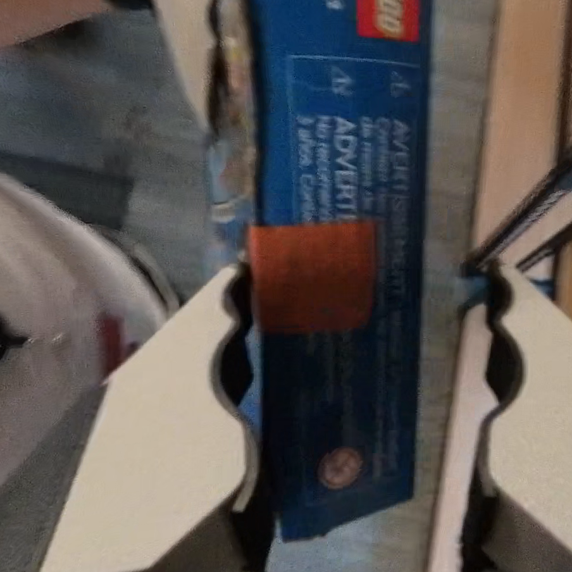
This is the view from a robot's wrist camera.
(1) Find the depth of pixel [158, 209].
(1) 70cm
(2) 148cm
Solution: 2
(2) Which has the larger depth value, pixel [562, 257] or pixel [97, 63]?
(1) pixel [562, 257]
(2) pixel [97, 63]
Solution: 2
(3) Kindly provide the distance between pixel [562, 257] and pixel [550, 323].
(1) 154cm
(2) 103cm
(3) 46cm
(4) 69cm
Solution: 4
